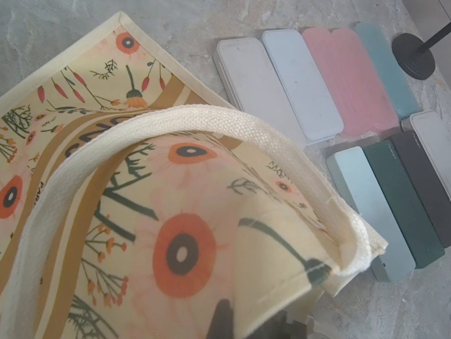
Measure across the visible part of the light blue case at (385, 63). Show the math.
Real span ≈ 21.9 cm
Edges: (365, 22), (411, 114)
Span in the image = sqrt((411 - 365)^2 + (114 - 22)^2) = 103 px
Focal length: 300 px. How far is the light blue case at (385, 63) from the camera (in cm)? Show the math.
Distance = focal length * real span / span in the image = 300 * 21.9 / 103 = 63.8 cm
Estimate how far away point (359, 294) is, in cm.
43.5
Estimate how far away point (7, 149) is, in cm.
31.7
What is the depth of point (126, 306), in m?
0.13
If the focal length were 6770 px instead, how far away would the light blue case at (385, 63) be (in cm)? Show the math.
Distance = focal length * real span / span in the image = 6770 * 21.9 / 103 = 1439.4 cm
